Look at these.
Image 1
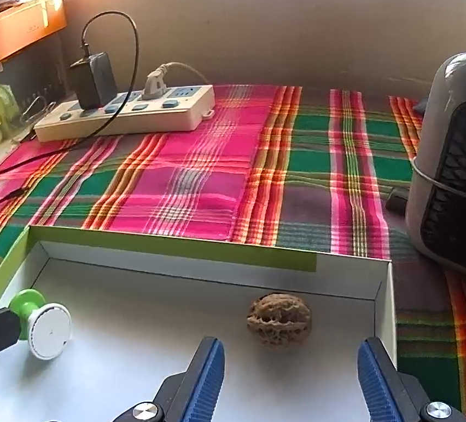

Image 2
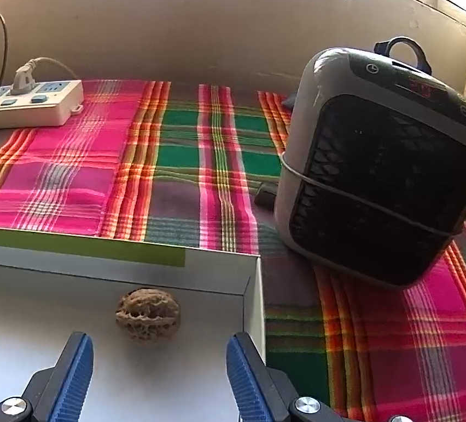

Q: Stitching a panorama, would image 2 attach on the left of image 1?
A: No
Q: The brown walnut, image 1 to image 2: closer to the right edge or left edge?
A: Left edge
